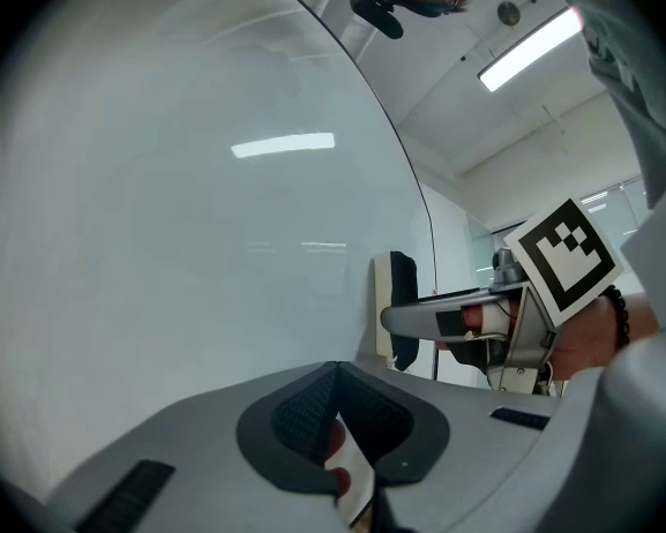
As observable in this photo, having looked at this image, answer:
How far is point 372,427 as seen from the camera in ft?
0.21

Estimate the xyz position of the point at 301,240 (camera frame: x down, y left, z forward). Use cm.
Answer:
(-1.6, 2.0, 10.9)

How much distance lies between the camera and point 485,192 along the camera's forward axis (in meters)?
2.21

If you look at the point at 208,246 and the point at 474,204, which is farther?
the point at 474,204

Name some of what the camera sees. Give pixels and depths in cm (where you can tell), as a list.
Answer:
- plain white wall [447, 230]: 151.4 cm
- ceiling [459, 107]

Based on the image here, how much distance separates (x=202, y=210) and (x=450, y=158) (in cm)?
342.5

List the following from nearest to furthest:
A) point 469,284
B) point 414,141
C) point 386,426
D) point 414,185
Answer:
point 386,426, point 414,185, point 469,284, point 414,141

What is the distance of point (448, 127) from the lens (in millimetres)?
1743

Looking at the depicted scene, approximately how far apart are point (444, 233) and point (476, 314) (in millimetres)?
1709

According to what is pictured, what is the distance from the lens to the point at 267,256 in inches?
3.51

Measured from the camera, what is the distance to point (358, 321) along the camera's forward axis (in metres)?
0.14

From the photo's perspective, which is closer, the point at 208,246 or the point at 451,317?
the point at 208,246

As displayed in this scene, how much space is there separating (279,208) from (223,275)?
50mm

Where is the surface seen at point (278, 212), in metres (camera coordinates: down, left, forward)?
(-0.032, 0.032, 0.098)

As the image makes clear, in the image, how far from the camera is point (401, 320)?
143mm

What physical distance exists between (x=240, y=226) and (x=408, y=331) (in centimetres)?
14.7

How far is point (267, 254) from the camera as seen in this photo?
0.09 m

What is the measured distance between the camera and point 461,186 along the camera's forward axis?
2.46 metres
